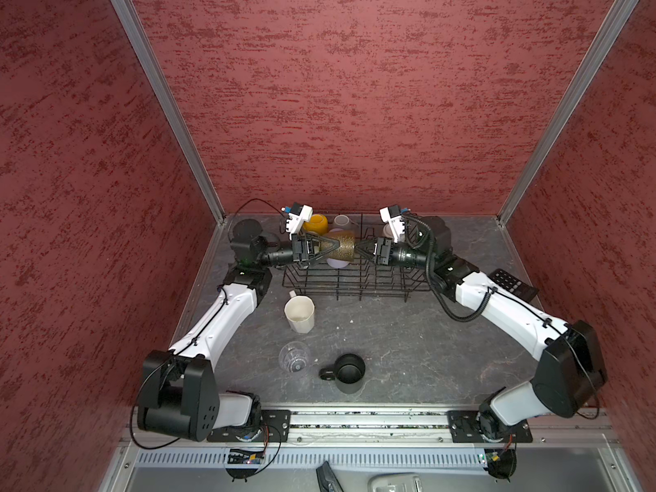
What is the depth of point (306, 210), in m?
0.688
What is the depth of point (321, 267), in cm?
105.6
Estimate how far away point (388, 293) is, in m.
1.007
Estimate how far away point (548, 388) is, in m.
0.472
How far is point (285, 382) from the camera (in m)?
0.824
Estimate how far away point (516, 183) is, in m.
1.143
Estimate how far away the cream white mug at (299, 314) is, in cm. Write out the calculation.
Endpoints: (299, 295), (299, 333)
True span ≈ 10.7 cm
Apparent span = 333 − 295 = 38 px
Focal length ≈ 300 px
Distance = focal length × true span ÷ apparent span = 300 × 10.7 ÷ 38 = 84.5 cm
